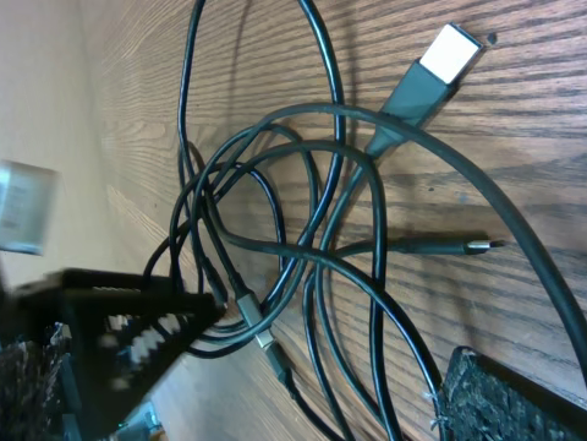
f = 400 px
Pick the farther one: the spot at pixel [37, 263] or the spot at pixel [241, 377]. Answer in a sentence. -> The spot at pixel [37, 263] is more distant.
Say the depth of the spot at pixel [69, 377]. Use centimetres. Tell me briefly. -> Maybe 16.1 cm.
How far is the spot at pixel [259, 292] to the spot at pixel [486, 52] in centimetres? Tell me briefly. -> Straight line: 19.7 cm.
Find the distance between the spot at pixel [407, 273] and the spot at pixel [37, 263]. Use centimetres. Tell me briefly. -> Roughly 83.0 cm in a straight line.
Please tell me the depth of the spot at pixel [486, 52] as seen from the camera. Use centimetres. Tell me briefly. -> Roughly 12.1 cm from the viewpoint.
